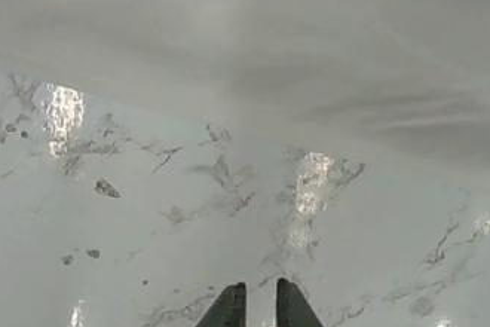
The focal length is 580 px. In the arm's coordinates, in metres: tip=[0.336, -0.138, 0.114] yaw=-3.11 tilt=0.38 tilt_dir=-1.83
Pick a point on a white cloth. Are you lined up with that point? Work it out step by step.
White cloth: at (410, 14)
Where the gripper would land: (232, 147)
Error right in the picture ≈ 0.069 m
Error up in the picture ≈ 0.051 m
Picture right, in the arm's axes = (cos(yaw), sin(yaw)) = (cos(-3.11), sin(-3.11)) = (-1.000, -0.032)
Picture up, in the arm's axes = (-sin(yaw), cos(yaw)) = (0.032, -1.000)
Move = error right × picture right + error up × picture up = 0.069 × (-1.000, -0.032) + 0.051 × (0.032, -1.000) = (-0.067, -0.053) m
Goal = tip + move = (0.336, -0.138) + (-0.067, -0.053) = (0.269, -0.191) m
Length of the move = √((-0.067)² + (-0.053)²) = 0.085 m
Lined up (within 0.02 m)? 0.085 ≥ 0.02, so no
